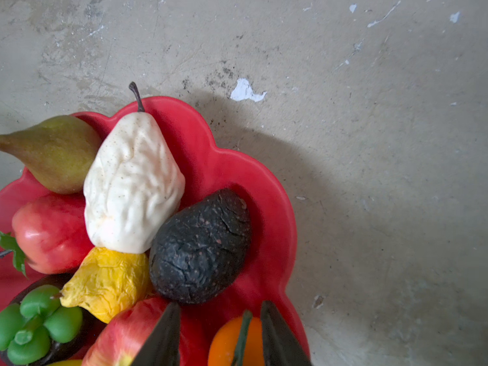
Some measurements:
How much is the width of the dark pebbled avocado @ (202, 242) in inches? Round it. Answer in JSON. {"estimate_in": 3}
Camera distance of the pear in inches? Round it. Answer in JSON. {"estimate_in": 6}
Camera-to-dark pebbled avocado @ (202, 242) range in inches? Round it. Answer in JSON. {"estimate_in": 5}
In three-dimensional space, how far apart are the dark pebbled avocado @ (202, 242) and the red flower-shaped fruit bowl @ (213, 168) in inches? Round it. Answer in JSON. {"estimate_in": 2}
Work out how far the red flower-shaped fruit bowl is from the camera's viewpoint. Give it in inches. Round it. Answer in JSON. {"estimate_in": 6}
